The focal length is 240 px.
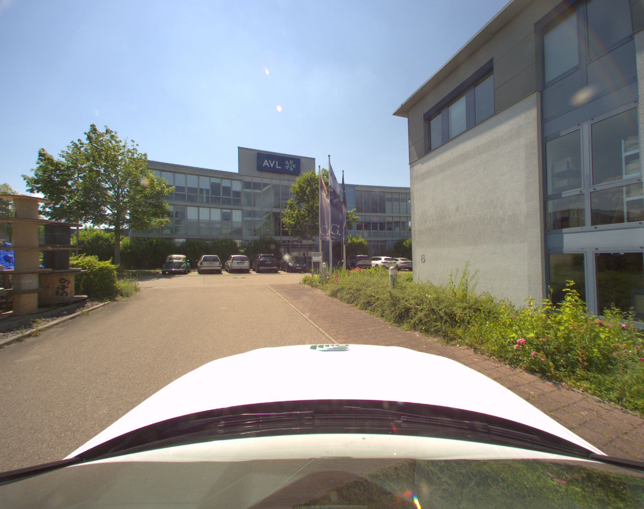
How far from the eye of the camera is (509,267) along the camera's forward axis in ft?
25.7

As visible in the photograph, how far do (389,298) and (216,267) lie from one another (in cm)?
1642

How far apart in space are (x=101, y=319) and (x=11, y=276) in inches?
114

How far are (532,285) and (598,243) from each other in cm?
183

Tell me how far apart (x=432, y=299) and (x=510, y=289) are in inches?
172

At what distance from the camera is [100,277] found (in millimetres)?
8172

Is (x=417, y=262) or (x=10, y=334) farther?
(x=417, y=262)

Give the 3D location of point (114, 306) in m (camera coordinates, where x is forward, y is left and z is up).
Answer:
(7.35, 6.46, -1.61)

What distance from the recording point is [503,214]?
26.3 feet

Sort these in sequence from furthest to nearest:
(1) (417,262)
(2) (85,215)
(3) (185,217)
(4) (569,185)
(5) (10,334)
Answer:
(3) (185,217), (2) (85,215), (1) (417,262), (4) (569,185), (5) (10,334)

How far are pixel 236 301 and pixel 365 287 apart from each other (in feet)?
13.9

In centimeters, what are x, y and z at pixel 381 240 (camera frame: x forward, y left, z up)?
(3586, -822, 186)

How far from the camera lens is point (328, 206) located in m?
13.4

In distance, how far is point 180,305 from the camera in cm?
738

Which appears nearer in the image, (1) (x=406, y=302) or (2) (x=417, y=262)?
(1) (x=406, y=302)

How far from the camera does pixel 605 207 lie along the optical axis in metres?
6.69

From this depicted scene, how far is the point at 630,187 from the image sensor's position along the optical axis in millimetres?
5617

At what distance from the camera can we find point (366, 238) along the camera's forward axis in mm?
35241

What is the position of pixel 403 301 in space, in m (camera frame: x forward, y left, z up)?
(5.36, -1.70, -1.07)

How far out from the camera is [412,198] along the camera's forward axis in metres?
12.3

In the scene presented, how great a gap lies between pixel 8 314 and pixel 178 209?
24.9 metres

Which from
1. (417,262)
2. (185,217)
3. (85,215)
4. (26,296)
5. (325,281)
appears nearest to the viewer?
(26,296)

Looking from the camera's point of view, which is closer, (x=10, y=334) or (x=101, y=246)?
(x=10, y=334)
